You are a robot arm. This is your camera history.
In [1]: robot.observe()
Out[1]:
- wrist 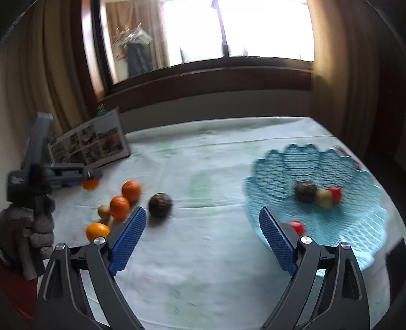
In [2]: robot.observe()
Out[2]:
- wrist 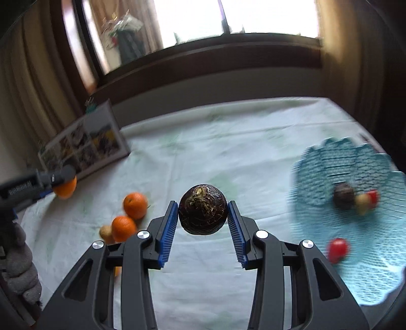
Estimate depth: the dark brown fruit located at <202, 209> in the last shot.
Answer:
About 11.0 centimetres.
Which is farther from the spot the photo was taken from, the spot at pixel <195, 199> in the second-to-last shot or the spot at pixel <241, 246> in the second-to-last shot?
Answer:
The spot at pixel <195, 199> in the second-to-last shot.
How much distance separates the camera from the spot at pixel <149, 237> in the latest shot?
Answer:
About 7.2 centimetres.
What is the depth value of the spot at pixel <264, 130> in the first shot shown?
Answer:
About 40.1 centimetres.
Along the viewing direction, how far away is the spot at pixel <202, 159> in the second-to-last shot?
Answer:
About 33.5 centimetres.
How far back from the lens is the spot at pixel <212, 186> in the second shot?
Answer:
About 12.9 centimetres.
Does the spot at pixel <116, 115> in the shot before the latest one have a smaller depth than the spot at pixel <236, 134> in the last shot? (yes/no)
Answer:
No.
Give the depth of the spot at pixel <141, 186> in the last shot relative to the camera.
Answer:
About 26.1 centimetres.
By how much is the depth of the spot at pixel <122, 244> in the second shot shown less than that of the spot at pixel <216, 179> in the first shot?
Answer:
20.7 centimetres.
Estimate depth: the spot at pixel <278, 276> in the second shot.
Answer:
About 4.5 centimetres.
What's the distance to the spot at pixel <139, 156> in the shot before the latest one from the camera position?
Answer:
About 39.5 centimetres.
